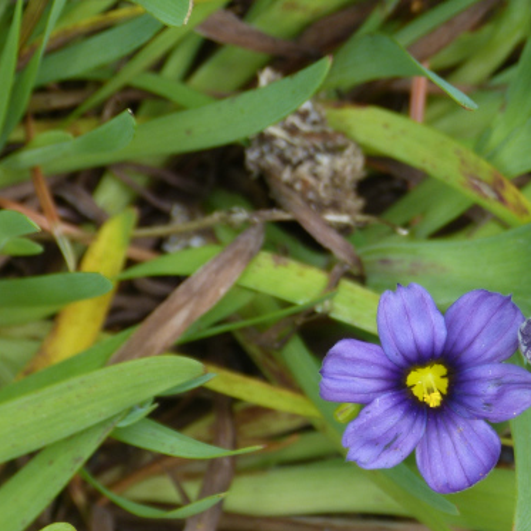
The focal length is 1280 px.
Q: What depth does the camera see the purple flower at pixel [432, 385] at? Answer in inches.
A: 5.8
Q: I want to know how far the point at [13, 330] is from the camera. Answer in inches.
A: 6.8
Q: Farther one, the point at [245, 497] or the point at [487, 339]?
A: point at [245, 497]
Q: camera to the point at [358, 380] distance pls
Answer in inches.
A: 5.5
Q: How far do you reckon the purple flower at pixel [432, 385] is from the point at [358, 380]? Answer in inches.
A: 0.4
